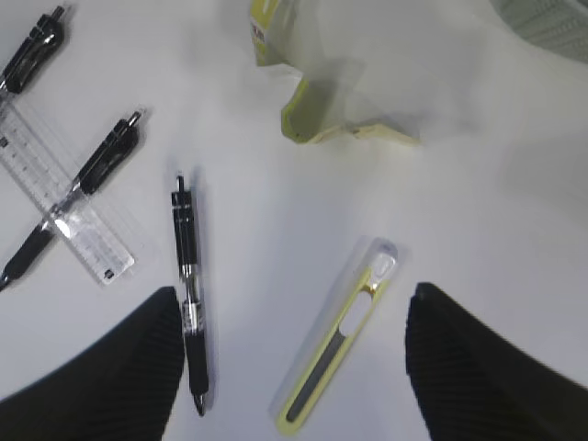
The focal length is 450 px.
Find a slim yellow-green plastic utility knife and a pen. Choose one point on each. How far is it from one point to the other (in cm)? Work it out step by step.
Slim yellow-green plastic utility knife: at (378, 266), depth ≈ 24.9 cm
Pen: at (185, 222), depth ≈ 25.9 cm
Offset in the image plane ≈ 11.2 cm
Depth offset = 25.9 − 24.9 = 1.0 cm
Distance = √(offset in the image plane² + depth offset²) = √(11.2² + 1.0²) = 11.2 cm
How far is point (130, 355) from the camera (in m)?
0.09
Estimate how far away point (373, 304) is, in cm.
25.2
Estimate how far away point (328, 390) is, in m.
0.27
